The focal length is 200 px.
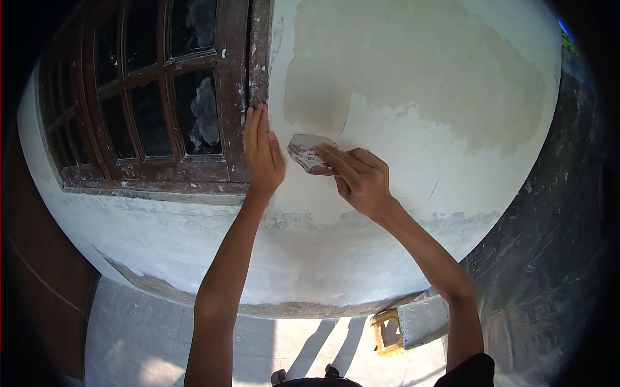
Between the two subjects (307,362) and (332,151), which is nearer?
(332,151)

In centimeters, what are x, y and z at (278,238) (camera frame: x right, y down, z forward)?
(-8.4, 10.8, 52.9)

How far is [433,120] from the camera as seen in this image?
0.31 metres

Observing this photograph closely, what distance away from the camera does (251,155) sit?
0.33 metres

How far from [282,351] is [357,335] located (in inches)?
21.23

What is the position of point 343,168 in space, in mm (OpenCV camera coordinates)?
(45, -40, 260)

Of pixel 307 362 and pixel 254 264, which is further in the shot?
pixel 307 362

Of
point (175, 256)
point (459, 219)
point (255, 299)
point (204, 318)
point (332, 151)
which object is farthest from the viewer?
point (255, 299)

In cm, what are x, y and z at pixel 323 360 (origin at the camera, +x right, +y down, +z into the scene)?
(9.5, 110.3, 101.5)

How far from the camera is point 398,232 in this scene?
28.8 cm

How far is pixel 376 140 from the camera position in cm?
34.1

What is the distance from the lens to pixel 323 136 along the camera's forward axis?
32.9 centimetres

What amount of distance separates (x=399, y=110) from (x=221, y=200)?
1.400ft

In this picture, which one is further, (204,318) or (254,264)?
(254,264)

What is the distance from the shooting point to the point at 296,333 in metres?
1.16

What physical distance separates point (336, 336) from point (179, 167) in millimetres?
1397

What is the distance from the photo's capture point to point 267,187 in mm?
350

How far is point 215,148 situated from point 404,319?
45.65 inches

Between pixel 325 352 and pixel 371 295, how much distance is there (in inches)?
24.25

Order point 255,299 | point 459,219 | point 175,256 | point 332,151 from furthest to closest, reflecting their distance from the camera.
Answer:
point 255,299, point 175,256, point 459,219, point 332,151

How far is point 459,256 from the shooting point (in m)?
0.70

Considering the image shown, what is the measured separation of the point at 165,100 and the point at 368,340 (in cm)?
165.2

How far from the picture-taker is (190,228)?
0.49m
